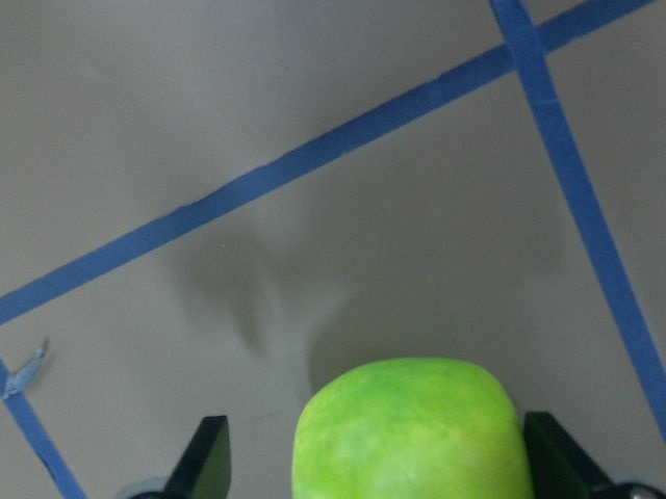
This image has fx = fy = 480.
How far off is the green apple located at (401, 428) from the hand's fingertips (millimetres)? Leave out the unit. 28
